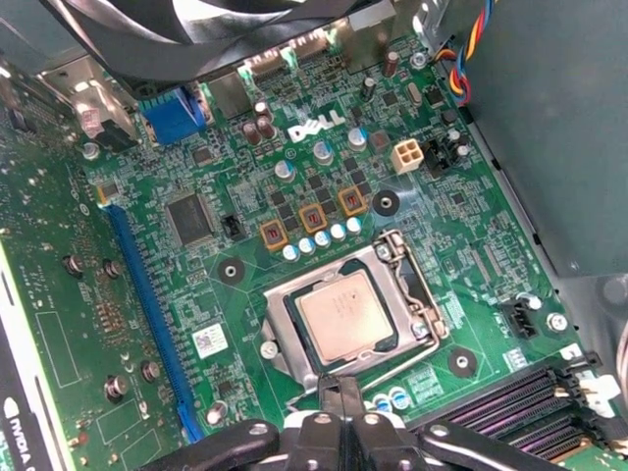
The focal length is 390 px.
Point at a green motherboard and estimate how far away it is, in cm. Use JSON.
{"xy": [210, 265], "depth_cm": 17.3}
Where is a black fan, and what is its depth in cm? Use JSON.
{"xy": [155, 44], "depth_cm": 11.7}
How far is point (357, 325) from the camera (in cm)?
16.1
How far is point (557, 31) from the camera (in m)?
0.123
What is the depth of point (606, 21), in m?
0.107
